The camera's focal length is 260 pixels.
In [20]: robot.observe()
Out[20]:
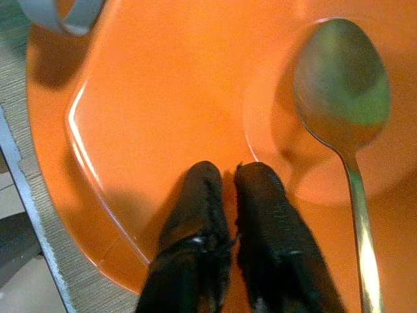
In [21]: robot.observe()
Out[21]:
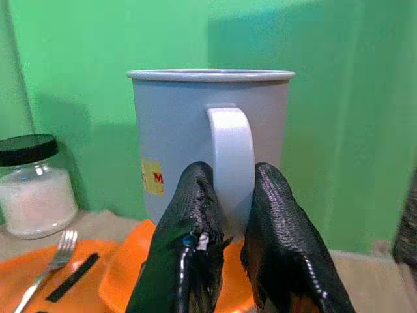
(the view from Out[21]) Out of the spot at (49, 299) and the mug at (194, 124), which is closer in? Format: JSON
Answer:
{"value": "mug at (194, 124)"}
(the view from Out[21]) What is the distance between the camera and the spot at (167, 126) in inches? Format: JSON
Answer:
{"value_in": 4.5}
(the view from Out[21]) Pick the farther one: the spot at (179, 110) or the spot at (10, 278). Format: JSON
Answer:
{"value": "spot at (10, 278)"}
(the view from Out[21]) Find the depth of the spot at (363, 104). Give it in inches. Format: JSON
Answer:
{"value_in": 11.2}
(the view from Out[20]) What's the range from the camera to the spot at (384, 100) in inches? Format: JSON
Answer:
{"value_in": 4.3}
